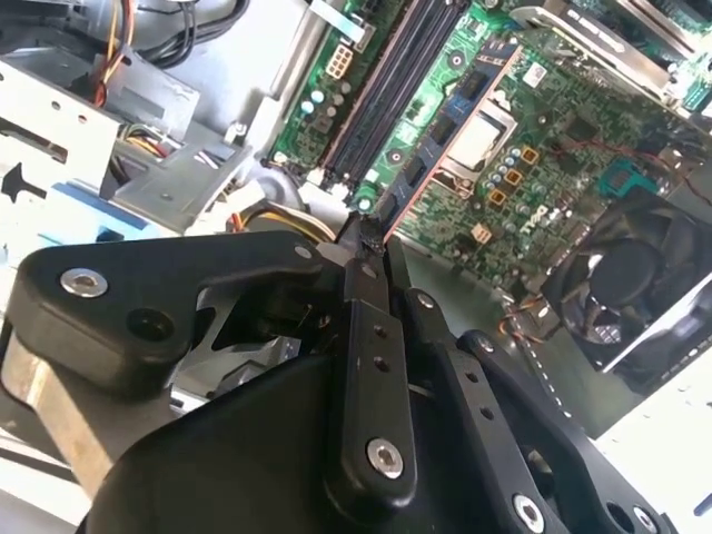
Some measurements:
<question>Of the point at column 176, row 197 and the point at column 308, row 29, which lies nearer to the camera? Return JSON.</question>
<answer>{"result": "point at column 176, row 197"}</answer>
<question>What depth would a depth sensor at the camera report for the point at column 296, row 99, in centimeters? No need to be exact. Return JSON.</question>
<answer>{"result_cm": 31}</answer>
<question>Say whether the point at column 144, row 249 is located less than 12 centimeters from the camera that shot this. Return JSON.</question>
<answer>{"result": true}</answer>
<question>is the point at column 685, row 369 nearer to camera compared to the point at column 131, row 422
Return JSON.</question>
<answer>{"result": false}</answer>
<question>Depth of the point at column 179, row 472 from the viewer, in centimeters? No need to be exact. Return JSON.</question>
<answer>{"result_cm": 5}</answer>
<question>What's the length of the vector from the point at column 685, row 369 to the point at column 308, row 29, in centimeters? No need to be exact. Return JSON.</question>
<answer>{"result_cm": 30}</answer>
